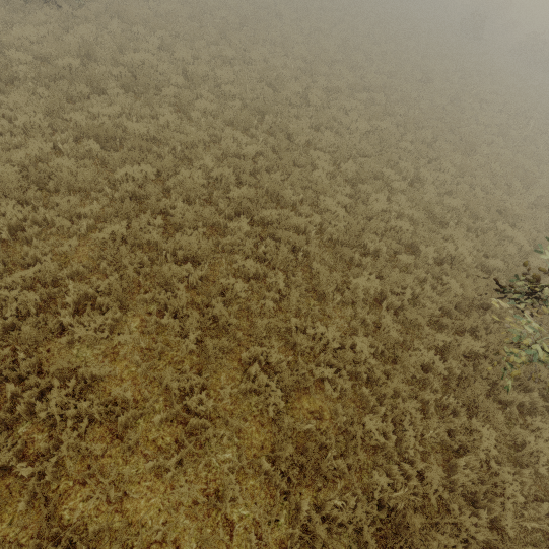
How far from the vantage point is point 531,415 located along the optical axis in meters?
6.70

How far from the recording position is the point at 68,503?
424cm

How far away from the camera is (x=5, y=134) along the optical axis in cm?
754

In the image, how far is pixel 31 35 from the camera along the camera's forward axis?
10468 millimetres

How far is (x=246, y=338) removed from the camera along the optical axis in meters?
6.26

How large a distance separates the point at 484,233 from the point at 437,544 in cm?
937

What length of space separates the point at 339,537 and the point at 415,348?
3.88 metres

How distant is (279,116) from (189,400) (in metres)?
10.0

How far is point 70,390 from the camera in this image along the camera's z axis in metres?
4.64

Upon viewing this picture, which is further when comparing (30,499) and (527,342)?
(527,342)

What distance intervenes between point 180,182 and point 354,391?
6.06 m

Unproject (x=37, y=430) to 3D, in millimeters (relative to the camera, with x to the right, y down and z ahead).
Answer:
(-3265, 2148, 4631)

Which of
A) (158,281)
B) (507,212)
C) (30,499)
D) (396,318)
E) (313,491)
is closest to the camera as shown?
(30,499)

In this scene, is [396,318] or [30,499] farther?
[396,318]

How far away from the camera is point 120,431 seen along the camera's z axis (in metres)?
4.78

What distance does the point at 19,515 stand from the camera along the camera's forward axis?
4.08 metres

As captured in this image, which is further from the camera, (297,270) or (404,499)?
(297,270)

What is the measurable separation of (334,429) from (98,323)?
4.30m

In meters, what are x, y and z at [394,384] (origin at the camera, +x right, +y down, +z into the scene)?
(2.10, 1.91, 5.65)

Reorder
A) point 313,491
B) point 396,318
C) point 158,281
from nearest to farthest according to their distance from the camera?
1. point 313,491
2. point 158,281
3. point 396,318

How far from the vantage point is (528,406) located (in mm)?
6556

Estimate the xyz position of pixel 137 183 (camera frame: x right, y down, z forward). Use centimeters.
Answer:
(-327, -219, 785)
